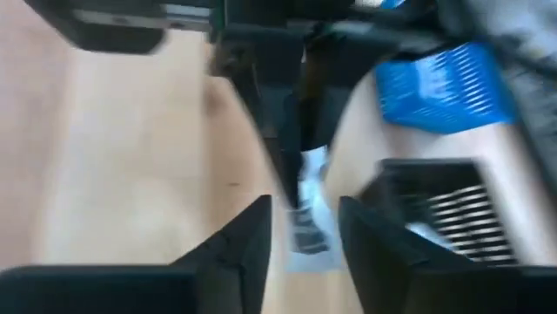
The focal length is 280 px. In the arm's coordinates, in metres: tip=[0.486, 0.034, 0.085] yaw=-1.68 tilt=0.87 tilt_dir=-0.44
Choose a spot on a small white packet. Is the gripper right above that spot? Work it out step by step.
Small white packet: at (314, 238)
Going straight down, the gripper lands at: (281, 219)
Error right in the picture ≈ 0.016 m
Error up in the picture ≈ -0.007 m
Picture right, in the arm's axes = (cos(yaw), sin(yaw)) = (cos(-1.68), sin(-1.68)) = (-0.109, -0.994)
Picture up, in the arm's axes = (-sin(yaw), cos(yaw)) = (0.994, -0.109)
Move = error right × picture right + error up × picture up = 0.016 × (-0.109, -0.994) + (-0.007) × (0.994, -0.109) = (-0.009, -0.015) m
Goal = tip + move = (0.486, 0.034) + (-0.009, -0.015) = (0.477, 0.019) m
Distance to move = √((-0.009)² + (-0.015)²) = 0.017 m
Lined up (within 0.02 m)? 0.017 < 0.02, so yes
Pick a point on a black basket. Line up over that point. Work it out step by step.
Black basket: at (428, 191)
Going straight down, the gripper lands at: (281, 219)
Error right in the picture ≈ 0.167 m
Error up in the picture ≈ 0.053 m
Picture right, in the arm's axes = (cos(yaw), sin(yaw)) = (cos(-1.68), sin(-1.68)) = (-0.109, -0.994)
Picture up, in the arm's axes = (-sin(yaw), cos(yaw)) = (0.994, -0.109)
Move = error right × picture right + error up × picture up = 0.167 × (-0.109, -0.994) + 0.053 × (0.994, -0.109) = (0.034, -0.172) m
Goal = tip + move = (0.486, 0.034) + (0.034, -0.172) = (0.520, -0.138) m
Distance to move = √(0.034² + (-0.172)²) = 0.175 m
Already lined up (within 0.02 m)? 0.175 ≥ 0.02, so no
